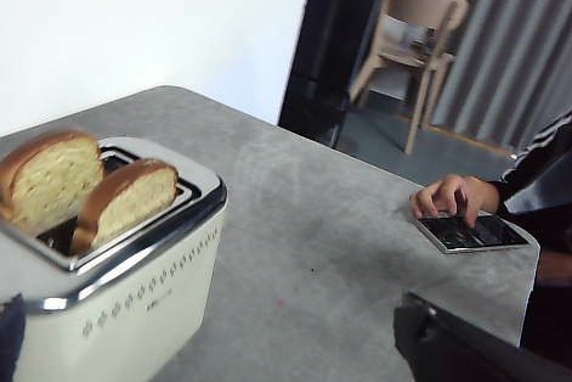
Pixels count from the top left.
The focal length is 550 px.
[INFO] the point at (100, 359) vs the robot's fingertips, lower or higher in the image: Lower.
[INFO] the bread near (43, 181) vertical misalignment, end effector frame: 3in down.
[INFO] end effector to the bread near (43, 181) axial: 12in.
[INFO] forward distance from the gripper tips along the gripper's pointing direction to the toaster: 9in.
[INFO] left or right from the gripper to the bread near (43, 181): Left.
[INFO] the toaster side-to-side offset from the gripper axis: 3in to the left.
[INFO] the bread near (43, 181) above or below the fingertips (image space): Above.
